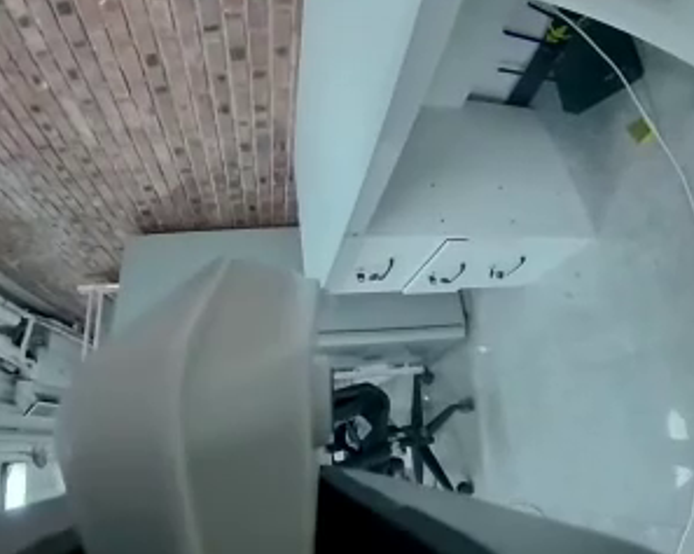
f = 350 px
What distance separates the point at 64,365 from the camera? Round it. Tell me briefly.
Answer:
7 feet or so.
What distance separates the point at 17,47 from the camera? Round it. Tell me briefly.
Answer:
2 feet or so.
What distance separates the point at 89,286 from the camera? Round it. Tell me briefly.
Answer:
6 feet or so.
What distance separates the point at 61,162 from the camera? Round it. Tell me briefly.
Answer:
3 feet or so.
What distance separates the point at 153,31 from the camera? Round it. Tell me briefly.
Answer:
2 feet or so.
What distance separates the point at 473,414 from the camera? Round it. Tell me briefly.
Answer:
5 feet or so.
